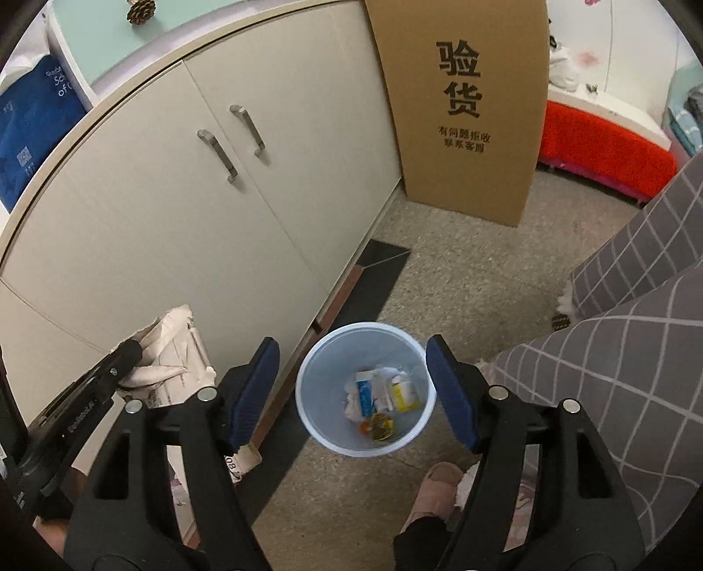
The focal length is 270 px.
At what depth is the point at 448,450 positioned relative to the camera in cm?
52.5

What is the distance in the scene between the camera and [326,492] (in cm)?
52.7

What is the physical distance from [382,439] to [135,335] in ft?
1.77

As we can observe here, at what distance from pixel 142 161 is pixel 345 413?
25.89 inches

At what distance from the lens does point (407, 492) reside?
487 millimetres

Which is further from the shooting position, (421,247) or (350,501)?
(421,247)

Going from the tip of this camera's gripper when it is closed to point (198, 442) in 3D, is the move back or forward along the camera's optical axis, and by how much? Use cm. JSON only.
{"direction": "back", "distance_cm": 7.8}

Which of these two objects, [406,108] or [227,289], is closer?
[227,289]

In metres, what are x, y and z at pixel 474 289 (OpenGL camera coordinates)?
(0.359, -0.056, -0.744)

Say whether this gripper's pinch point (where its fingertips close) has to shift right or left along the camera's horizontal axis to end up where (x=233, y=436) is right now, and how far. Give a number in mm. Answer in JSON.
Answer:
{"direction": "left", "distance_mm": 35}

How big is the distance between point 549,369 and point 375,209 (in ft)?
2.50

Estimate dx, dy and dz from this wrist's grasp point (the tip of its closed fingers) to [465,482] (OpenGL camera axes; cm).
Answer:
(13.9, -22.7, -10.9)

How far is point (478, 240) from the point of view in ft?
2.72

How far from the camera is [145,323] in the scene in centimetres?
31.6

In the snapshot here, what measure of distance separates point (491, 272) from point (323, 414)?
0.62 metres

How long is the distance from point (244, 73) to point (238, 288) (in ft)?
1.26

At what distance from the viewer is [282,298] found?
599 millimetres

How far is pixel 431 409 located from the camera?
380mm

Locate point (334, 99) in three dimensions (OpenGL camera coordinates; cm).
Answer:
(-4.3, 38.4, -52.4)

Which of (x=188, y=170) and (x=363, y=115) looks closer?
(x=188, y=170)

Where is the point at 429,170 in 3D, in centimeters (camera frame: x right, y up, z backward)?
(25.4, 33.1, -83.0)

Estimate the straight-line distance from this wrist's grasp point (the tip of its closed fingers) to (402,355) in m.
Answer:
0.45

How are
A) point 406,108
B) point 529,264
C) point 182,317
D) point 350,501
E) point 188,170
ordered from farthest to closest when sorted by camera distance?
point 529,264, point 406,108, point 350,501, point 188,170, point 182,317

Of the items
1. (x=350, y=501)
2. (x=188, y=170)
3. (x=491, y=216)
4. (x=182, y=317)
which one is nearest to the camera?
(x=182, y=317)

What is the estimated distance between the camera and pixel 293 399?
70.4 centimetres

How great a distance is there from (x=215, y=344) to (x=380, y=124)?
28.45 inches

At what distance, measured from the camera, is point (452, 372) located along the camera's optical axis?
8.8 cm
